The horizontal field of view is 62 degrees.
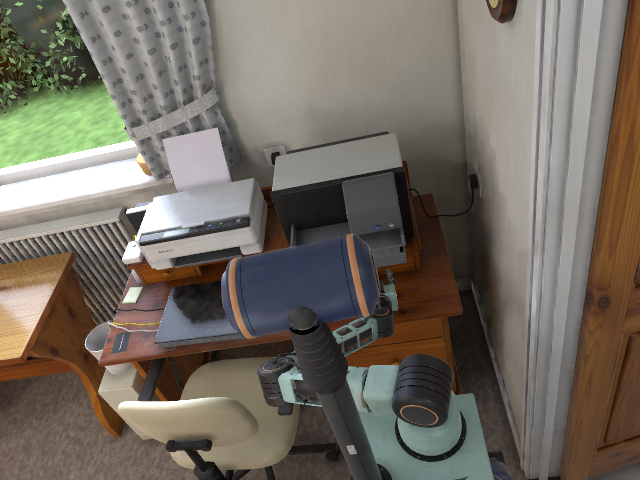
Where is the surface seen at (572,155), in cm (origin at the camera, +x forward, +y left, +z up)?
(96.5, -45.5, 15.2)

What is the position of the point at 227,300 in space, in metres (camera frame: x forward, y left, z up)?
(0.709, 0.122, -0.080)

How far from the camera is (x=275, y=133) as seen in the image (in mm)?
1997

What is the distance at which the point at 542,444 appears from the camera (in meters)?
1.698

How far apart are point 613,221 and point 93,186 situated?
186.7 centimetres

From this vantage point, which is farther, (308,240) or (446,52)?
(446,52)

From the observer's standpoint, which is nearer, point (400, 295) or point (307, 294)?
point (307, 294)

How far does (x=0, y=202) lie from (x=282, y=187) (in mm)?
1371

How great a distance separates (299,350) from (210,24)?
4.386 ft

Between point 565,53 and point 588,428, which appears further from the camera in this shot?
point 588,428

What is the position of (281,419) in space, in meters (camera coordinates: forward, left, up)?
(1.757, 0.126, -0.589)

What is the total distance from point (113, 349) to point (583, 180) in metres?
1.538

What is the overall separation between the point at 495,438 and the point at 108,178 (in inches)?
71.94

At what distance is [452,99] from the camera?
74.93 inches

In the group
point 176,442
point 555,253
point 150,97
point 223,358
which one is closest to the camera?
point 555,253

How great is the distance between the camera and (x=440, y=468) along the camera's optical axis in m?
1.072

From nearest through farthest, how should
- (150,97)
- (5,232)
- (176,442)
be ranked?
(176,442) → (150,97) → (5,232)

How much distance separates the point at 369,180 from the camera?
1.527 m

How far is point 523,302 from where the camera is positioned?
4.776 ft

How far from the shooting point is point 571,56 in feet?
2.795

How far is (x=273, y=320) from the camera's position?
2.333ft

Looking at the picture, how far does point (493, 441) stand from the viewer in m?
2.011

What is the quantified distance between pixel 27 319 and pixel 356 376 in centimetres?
147.5
